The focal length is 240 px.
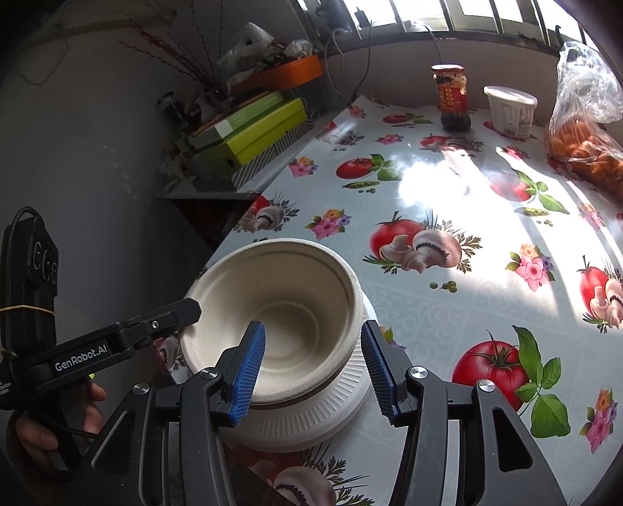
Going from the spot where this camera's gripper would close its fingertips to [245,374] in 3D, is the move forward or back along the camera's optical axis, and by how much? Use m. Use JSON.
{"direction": "back", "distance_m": 0.046}

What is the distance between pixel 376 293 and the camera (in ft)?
0.709

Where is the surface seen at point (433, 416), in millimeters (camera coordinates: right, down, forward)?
(36, 45, 54)

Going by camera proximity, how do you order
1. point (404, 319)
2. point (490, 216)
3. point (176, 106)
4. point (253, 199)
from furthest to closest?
1. point (176, 106)
2. point (253, 199)
3. point (490, 216)
4. point (404, 319)

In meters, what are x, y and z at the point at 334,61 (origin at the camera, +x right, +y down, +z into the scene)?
(0.073, -0.625, 0.537)

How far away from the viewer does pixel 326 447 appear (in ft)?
0.469

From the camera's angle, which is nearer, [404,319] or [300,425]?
[300,425]

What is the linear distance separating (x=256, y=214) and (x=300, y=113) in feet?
1.295

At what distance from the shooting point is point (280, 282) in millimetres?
205

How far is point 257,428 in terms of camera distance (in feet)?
0.471

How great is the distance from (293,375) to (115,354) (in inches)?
4.90

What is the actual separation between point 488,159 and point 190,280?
125.8 cm

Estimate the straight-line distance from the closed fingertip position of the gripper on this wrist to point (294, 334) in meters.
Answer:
0.068

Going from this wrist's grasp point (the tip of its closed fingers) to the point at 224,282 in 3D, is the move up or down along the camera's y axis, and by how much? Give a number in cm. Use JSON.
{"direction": "up", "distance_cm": 2.2}

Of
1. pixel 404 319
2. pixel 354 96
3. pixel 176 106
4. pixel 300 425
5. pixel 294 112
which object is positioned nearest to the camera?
pixel 300 425

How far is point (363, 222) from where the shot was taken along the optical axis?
0.926 feet

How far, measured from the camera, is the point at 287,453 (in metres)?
0.147

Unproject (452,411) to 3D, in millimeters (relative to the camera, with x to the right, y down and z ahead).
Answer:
(50, 52, 62)

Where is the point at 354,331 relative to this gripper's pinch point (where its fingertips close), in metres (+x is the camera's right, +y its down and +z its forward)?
(0.024, 0.001, 0.003)

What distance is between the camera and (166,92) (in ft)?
2.399

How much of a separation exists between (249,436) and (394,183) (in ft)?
1.107

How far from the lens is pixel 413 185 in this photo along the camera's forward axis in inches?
11.57

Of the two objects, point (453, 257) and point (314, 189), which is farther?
point (314, 189)

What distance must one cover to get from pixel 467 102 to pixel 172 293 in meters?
1.318

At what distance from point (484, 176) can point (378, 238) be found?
0.192 metres

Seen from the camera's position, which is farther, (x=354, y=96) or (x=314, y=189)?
(x=354, y=96)

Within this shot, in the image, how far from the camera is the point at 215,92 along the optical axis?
2.203ft
